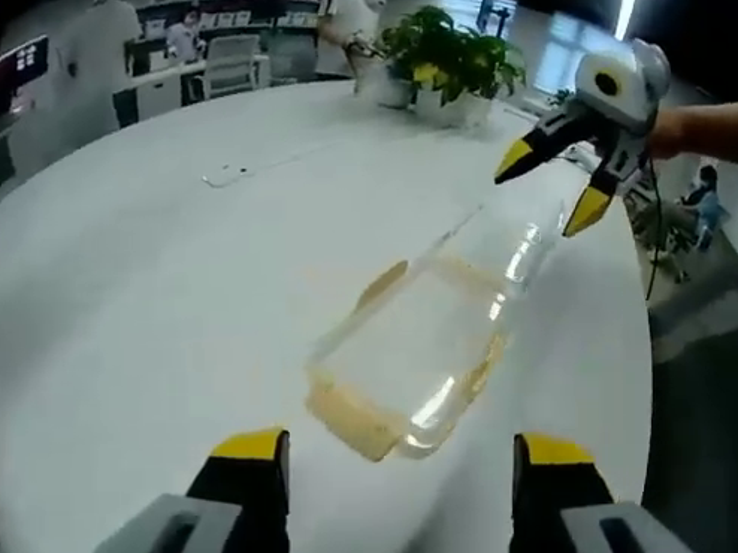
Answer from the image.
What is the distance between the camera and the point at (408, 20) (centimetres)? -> The point at (408, 20) sits about 58.8 centimetres away.
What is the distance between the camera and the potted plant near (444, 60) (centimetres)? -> The potted plant near (444, 60) sits about 60.1 centimetres away.
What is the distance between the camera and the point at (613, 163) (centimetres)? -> The point at (613, 163) sits about 19.4 centimetres away.
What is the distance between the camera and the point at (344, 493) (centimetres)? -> The point at (344, 493) sits about 15.1 centimetres away.
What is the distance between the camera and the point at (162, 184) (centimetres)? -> The point at (162, 184) sits about 38.1 centimetres away.
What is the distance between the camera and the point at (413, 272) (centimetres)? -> The point at (413, 272) sits about 29.8 centimetres away.
